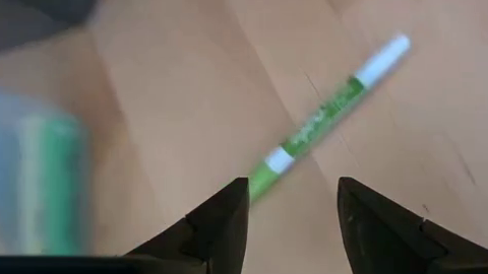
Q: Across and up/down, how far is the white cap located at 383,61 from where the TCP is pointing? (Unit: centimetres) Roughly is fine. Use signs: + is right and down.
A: (+5, -3)
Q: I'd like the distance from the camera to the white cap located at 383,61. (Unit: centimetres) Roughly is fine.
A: 16
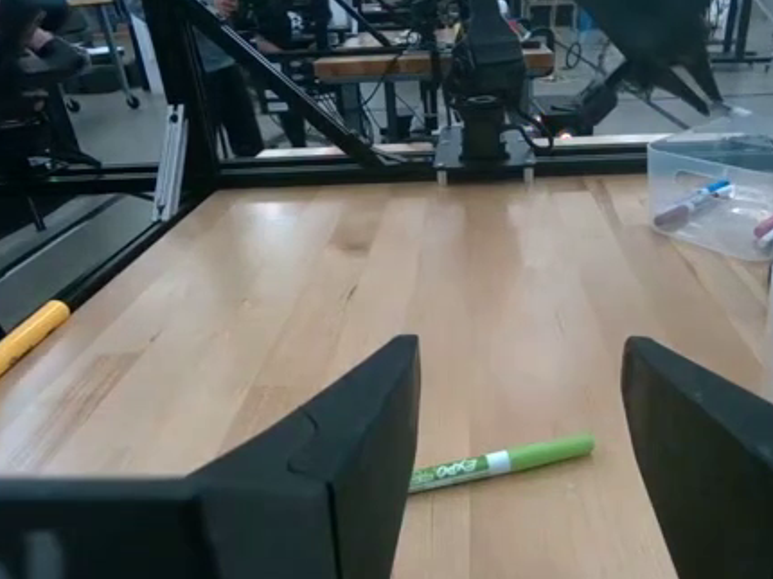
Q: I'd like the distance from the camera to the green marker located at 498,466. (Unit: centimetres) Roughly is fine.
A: 30
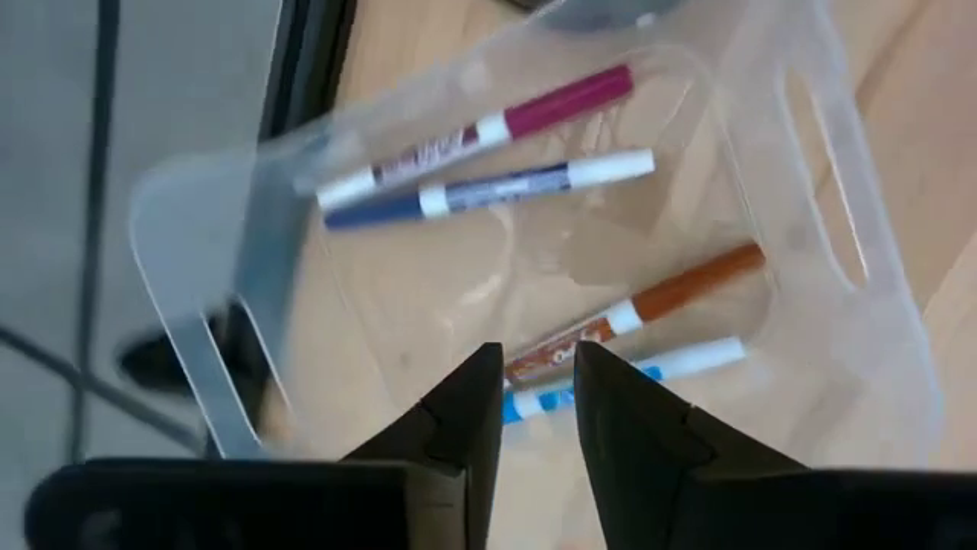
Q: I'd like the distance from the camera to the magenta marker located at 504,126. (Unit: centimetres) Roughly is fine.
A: 19
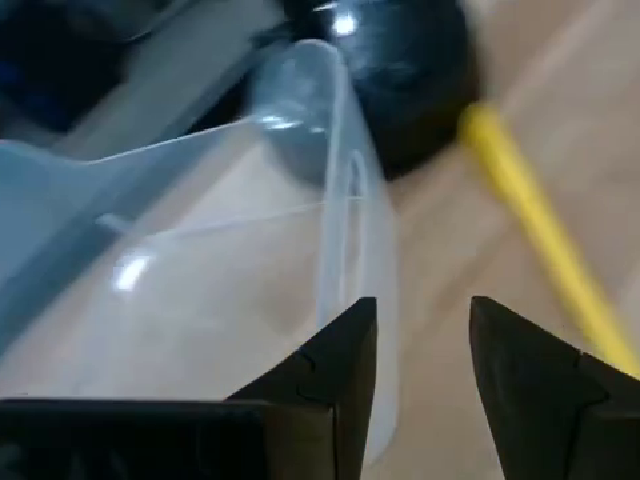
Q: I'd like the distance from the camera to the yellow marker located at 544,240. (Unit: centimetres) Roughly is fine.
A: 16
